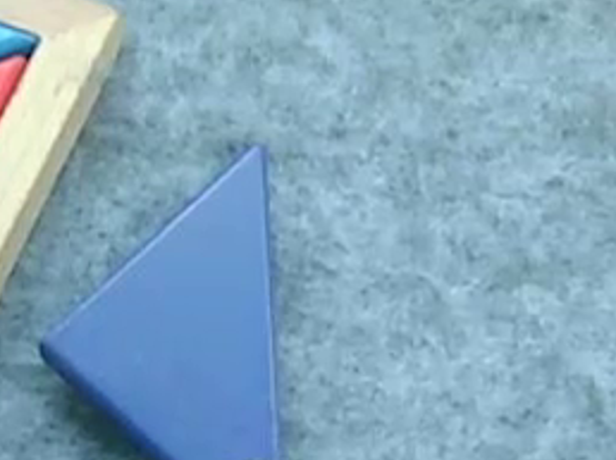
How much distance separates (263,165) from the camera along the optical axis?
0.17 meters

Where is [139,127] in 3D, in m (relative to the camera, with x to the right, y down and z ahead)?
(-0.028, -0.017, 0.180)

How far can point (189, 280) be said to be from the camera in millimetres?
160

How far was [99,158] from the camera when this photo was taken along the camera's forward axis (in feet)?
0.58

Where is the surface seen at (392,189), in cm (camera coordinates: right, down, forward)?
(1.4, -0.7, 17.9)

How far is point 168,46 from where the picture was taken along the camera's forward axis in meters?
0.18

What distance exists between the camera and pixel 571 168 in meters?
0.18

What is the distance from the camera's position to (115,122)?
0.589 feet

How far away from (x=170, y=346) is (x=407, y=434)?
39 mm

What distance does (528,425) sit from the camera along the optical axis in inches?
6.53

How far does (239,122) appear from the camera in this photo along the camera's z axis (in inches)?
7.12

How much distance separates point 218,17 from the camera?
7.39 inches

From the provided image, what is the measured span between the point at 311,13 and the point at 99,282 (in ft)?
0.20

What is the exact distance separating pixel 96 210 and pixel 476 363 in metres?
0.07

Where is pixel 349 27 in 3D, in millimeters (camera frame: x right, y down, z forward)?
(7, -35, 189)

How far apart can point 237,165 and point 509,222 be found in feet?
0.15
